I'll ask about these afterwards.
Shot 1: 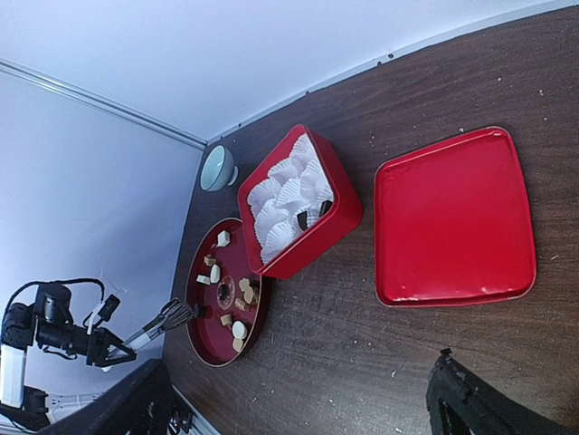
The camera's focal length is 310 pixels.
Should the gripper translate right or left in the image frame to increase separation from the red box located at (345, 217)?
left
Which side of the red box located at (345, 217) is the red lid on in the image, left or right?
right
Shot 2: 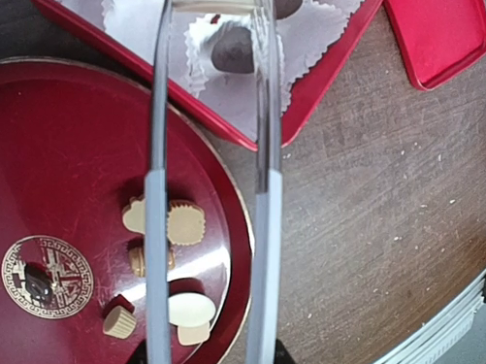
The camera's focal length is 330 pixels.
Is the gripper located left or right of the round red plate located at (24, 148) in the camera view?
right
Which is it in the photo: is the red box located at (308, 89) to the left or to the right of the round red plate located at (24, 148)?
right
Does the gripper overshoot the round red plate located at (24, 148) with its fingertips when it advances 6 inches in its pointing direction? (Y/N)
Y
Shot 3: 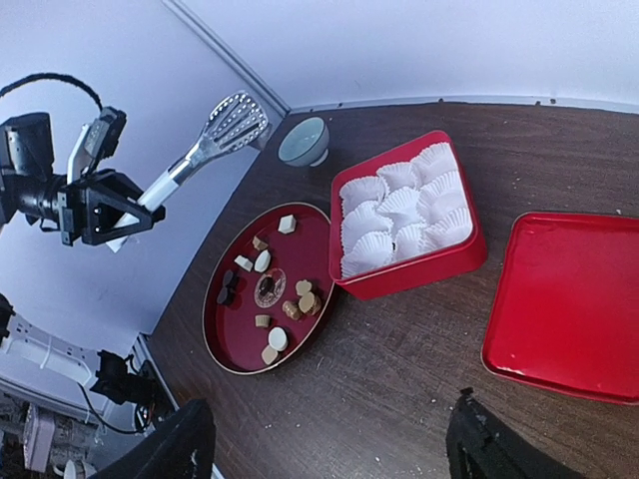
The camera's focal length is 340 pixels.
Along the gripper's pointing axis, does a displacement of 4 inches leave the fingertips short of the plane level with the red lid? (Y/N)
Y
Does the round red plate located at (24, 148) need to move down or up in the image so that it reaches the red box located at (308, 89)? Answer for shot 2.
up
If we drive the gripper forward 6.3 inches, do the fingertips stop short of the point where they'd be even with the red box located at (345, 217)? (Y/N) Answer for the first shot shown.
Y
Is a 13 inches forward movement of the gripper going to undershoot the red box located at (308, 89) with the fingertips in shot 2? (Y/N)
N
